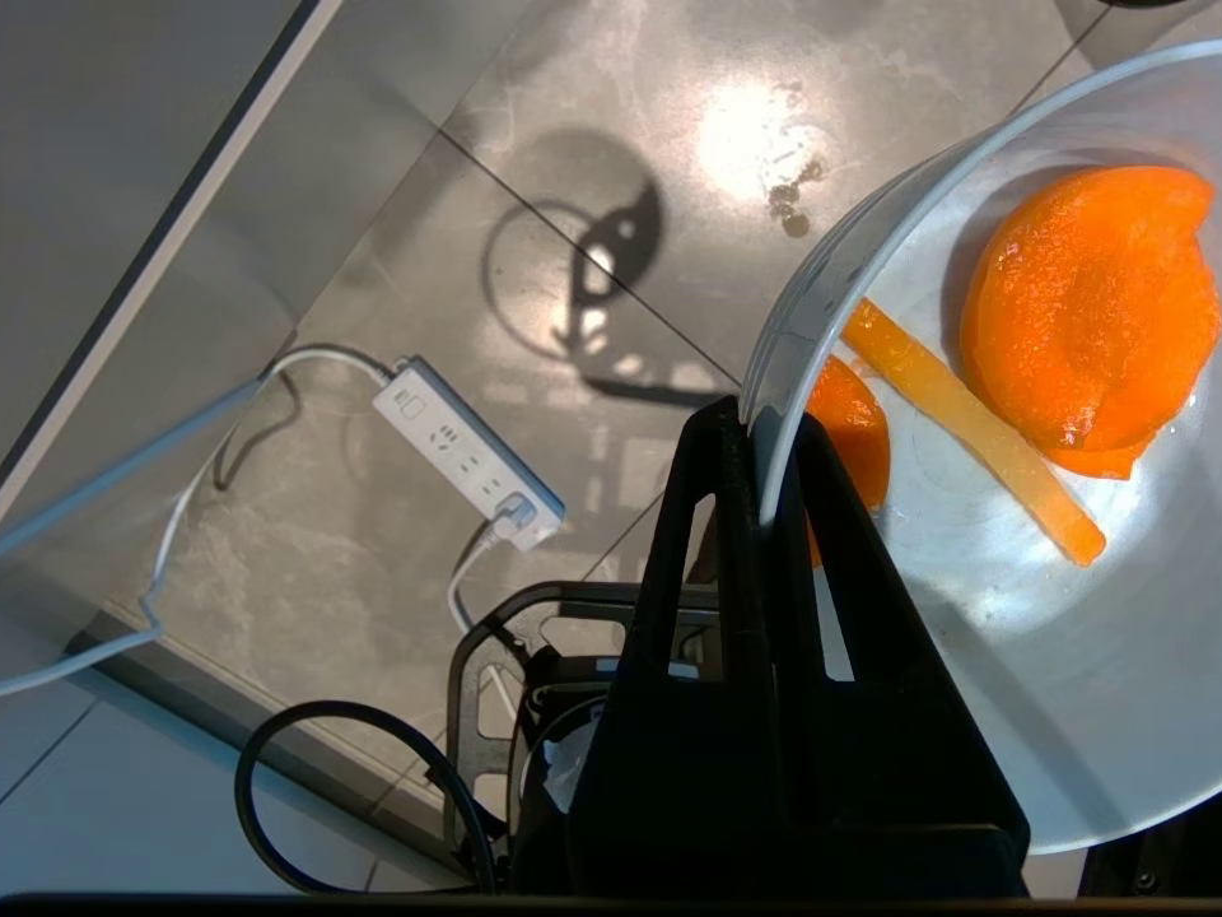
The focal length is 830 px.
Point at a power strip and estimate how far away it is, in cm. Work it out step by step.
Position in the image: (421, 405)
Opposite edges: (394, 378), (550, 534)
Span in pixels = sqrt((550 - 394)^2 + (534 - 378)^2) = 221 px
Real span ≈ 21.0 cm
Depth = focal length * real span / span in pixels = 830 * 21.0 / 221 = 78.9 cm
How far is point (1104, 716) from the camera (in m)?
0.146
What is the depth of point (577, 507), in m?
0.856
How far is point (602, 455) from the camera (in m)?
0.836
